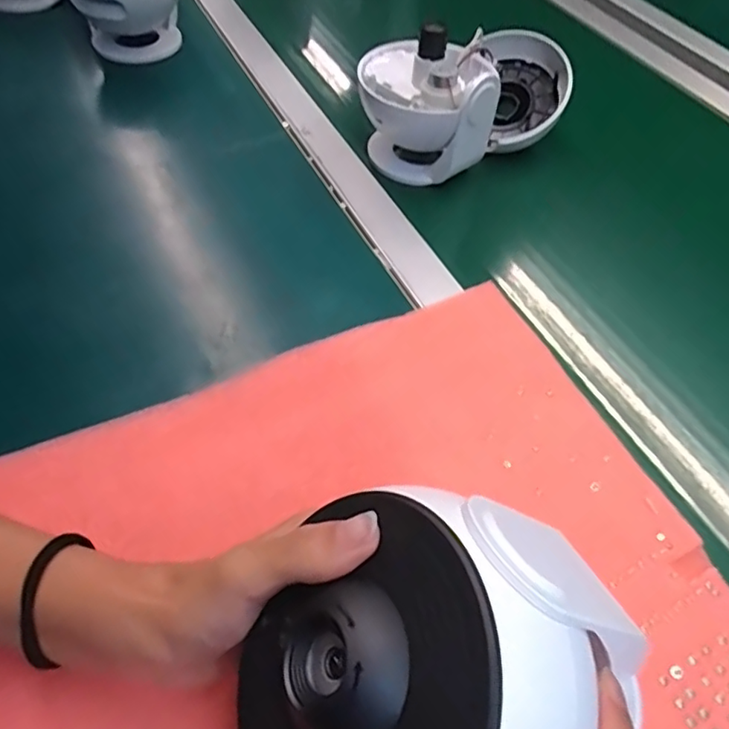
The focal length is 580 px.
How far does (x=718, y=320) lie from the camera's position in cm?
61.2

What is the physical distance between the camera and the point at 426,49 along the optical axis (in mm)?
462

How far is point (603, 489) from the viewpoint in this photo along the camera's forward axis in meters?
0.334

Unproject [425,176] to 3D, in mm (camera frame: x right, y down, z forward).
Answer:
(54, -166, 516)

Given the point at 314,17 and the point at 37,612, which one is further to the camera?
the point at 314,17

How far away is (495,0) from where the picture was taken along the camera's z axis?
1099 millimetres

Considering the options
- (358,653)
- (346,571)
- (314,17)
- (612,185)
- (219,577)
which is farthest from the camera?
(314,17)

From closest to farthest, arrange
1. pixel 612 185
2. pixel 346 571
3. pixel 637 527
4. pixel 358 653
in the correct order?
pixel 358 653 < pixel 346 571 < pixel 637 527 < pixel 612 185

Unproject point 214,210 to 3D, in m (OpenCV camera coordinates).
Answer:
(-0.152, -0.157, 0.591)

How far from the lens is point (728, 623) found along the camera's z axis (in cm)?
29.5

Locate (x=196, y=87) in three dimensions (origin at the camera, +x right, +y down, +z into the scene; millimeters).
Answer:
(-176, -290, 609)

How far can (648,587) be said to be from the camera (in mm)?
304

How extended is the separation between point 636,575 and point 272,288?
1.553 feet

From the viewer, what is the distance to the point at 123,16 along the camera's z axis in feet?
1.864

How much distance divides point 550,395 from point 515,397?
0.023 metres

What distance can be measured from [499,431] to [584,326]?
0.123 metres

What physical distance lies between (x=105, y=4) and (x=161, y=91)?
86 millimetres

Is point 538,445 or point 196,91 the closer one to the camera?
point 538,445

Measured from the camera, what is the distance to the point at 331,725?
0.530ft

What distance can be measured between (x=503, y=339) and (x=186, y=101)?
17.04 inches

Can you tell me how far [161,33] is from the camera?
0.624 m

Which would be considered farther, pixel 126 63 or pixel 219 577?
pixel 126 63

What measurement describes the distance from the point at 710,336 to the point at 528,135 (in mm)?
295
